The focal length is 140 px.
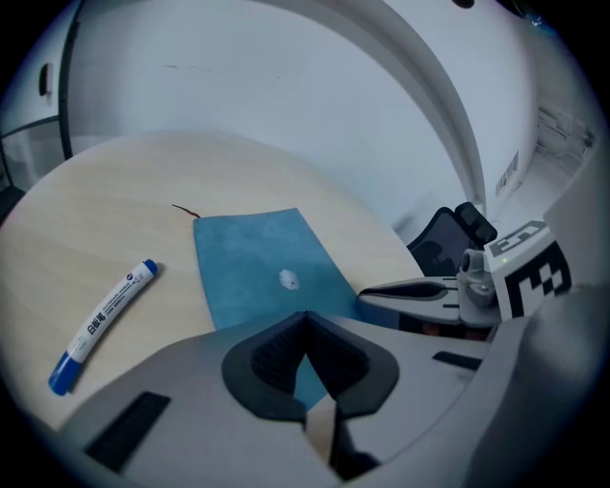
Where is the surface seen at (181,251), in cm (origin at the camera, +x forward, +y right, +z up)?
(12.1, -12.6, -0.9)

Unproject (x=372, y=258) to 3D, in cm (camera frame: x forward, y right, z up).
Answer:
(27.1, 13.4, -3.2)

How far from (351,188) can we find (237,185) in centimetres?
73.2

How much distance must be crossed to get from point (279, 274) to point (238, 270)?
0.043m

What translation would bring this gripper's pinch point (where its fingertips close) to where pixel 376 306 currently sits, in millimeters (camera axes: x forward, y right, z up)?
(13, 61, -8)

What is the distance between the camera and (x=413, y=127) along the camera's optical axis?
553 millimetres

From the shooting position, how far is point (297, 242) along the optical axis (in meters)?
0.201

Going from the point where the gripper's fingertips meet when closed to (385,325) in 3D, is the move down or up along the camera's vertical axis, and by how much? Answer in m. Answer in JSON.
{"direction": "down", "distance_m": 0.025}

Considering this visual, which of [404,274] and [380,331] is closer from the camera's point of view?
[380,331]

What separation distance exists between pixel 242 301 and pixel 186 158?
333 millimetres

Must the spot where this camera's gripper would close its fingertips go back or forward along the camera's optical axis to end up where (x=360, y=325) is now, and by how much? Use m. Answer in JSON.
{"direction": "back", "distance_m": 0.030}

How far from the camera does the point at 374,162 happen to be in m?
0.705

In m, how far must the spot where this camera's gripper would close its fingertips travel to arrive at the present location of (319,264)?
0.084

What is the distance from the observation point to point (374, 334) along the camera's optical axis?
6.7 centimetres

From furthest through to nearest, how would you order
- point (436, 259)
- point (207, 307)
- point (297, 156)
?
point (436, 259), point (297, 156), point (207, 307)

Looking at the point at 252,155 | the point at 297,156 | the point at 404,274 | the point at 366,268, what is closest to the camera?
the point at 366,268

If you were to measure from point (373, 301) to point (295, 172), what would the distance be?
0.422 metres

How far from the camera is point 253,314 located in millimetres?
111

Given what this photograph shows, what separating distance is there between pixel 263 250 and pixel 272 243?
1.7 centimetres

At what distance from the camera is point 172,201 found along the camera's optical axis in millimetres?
152

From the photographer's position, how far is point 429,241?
0.841m

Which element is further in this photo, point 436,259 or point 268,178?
point 436,259

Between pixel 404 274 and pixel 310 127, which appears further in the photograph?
pixel 310 127

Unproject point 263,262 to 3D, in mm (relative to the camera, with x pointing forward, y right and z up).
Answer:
(151, -45, -22)

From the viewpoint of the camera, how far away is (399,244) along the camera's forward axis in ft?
1.367

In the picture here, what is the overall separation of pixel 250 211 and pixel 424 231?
1.164 meters

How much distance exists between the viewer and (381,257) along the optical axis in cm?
29.3
